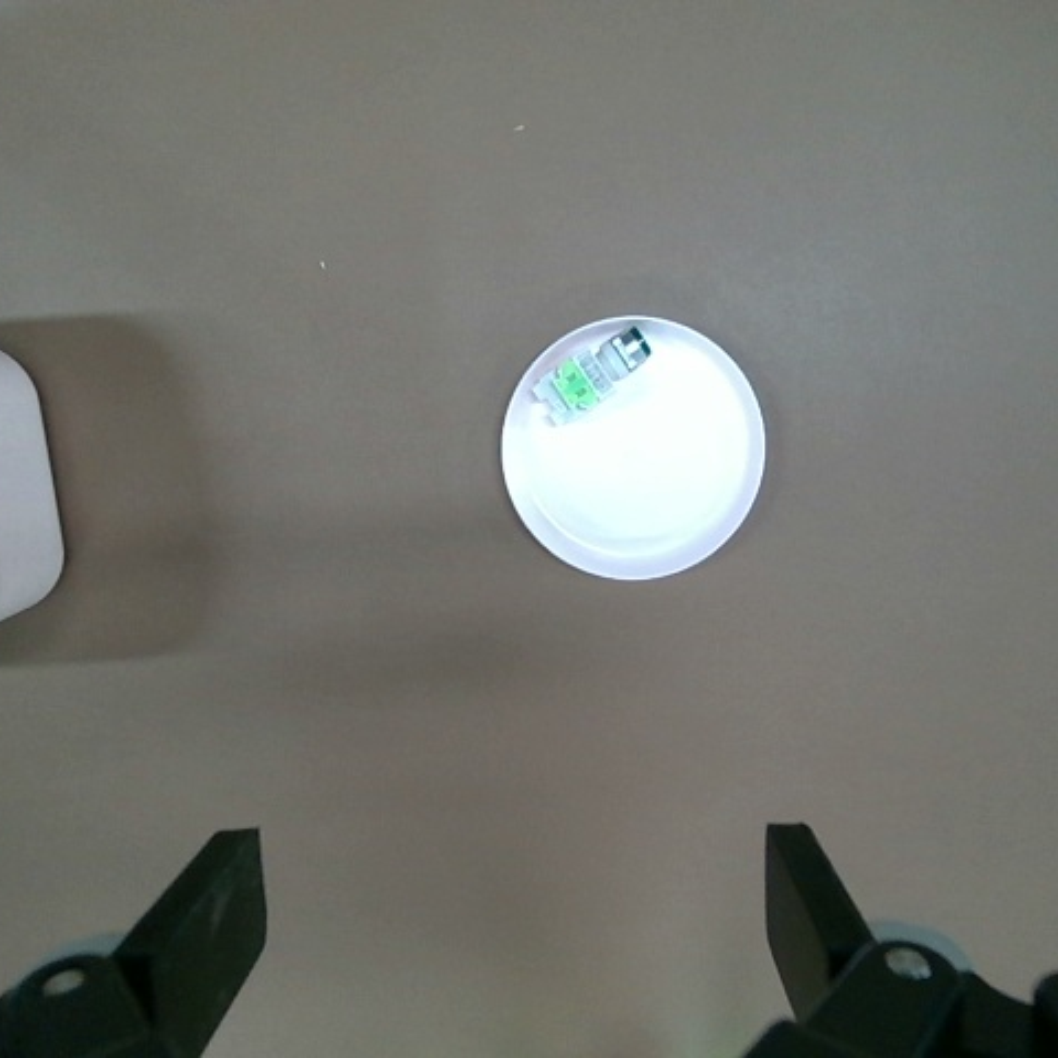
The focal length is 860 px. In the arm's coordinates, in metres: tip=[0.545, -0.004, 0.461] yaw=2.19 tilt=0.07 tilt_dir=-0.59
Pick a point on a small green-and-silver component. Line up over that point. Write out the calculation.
Small green-and-silver component: pixel (583, 380)
Spot straight below the gripper: (590, 525)
Error right in the image ≈ -0.004 m
Error up in the image ≈ 0.103 m
Image right, in the arm's axes = (cos(yaw), sin(yaw)) = (cos(2.19), sin(2.19)) = (-0.580, 0.814)
Image up, in the arm's axes = (-sin(yaw), cos(yaw)) = (-0.814, -0.580)
Move = error right × image right + error up × image up = -0.004 × (-0.580, 0.814) + 0.103 × (-0.814, -0.580) = (-0.082, -0.063) m
Target = tip + move = (0.545, -0.004) + (-0.082, -0.063) = (0.463, -0.067) m
Length of the move = √((-0.082)² + (-0.063)²) = 0.103 m
Lined up before moving (within 0.02 m)? 0.103 ≥ 0.02, so no
